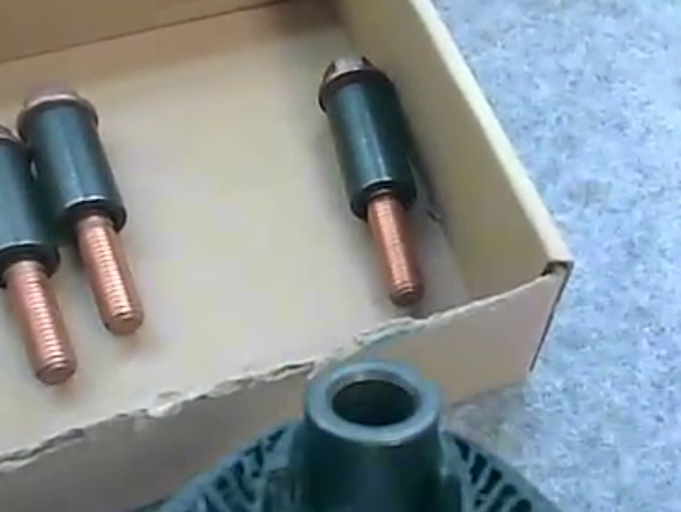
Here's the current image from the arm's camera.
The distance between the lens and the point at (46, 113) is 228 millimetres.
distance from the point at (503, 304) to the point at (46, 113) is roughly 137 millimetres
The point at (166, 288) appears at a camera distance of 218 millimetres.
